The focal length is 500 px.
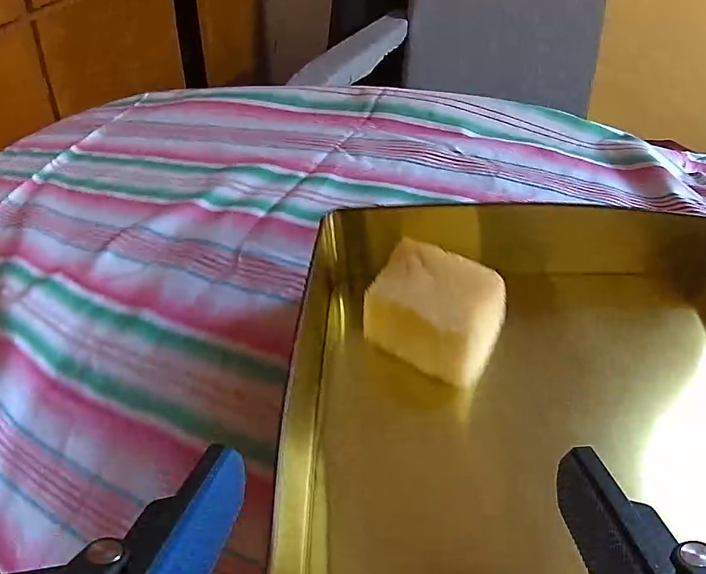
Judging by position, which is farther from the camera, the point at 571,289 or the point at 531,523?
the point at 571,289

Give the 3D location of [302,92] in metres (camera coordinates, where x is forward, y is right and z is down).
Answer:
(0.519, -0.059, -0.214)

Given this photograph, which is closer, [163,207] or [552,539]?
[552,539]

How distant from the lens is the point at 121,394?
252mm

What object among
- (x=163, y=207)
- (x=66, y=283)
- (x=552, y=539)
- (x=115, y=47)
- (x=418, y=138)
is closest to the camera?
(x=552, y=539)

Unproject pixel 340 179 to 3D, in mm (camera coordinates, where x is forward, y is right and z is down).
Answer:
(400, -11, -88)

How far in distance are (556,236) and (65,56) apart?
0.85 m

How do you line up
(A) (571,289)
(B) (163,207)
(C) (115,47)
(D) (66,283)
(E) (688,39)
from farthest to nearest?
(C) (115,47) → (E) (688,39) → (B) (163,207) → (D) (66,283) → (A) (571,289)

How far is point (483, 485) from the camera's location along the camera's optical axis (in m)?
0.20

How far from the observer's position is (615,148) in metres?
0.41

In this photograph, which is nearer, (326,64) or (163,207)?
(163,207)

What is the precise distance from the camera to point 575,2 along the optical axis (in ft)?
2.47

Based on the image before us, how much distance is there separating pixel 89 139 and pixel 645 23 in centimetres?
93.1

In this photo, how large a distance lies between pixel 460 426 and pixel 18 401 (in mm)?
254

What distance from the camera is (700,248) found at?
10.58 inches

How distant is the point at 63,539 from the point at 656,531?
239mm

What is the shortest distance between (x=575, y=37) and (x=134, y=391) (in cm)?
92.1

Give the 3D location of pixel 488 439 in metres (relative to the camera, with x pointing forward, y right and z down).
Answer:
(0.217, 0.062, 0.071)

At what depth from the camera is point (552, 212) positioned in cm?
27.0

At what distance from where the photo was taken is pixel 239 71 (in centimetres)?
120.4

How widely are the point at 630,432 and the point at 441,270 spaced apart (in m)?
0.13

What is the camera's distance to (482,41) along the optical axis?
34.04 inches

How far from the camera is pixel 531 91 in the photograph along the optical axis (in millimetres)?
872
